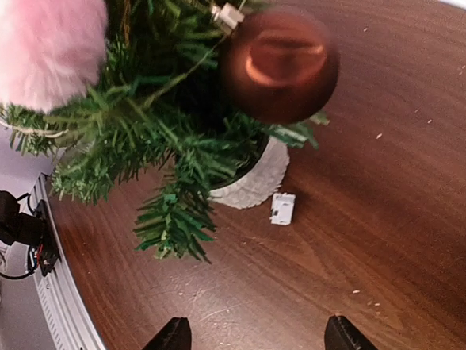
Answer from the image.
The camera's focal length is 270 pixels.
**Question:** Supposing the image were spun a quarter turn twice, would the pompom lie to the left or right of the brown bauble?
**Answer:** right

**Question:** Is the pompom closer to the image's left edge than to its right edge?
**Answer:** yes

